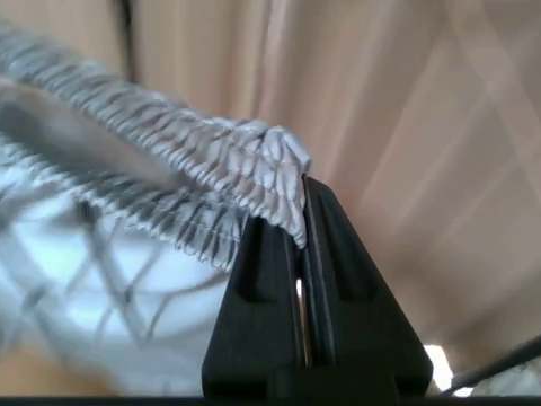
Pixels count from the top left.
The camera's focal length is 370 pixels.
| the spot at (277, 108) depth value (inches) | 30.9 |
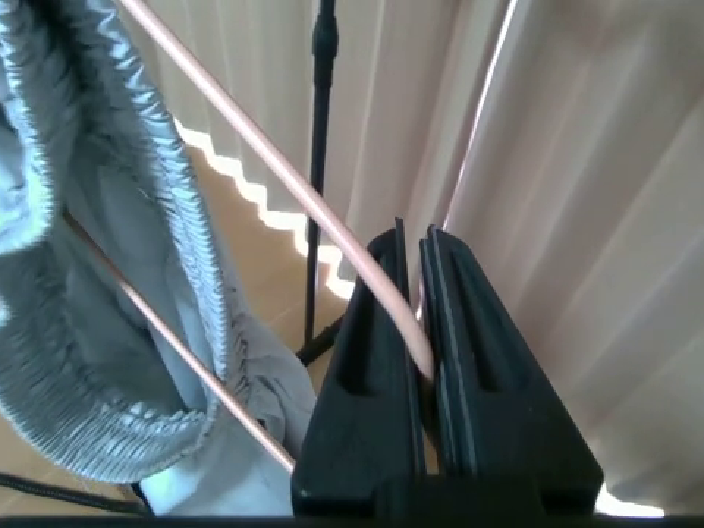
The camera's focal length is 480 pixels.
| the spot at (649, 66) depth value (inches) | 23.1 |
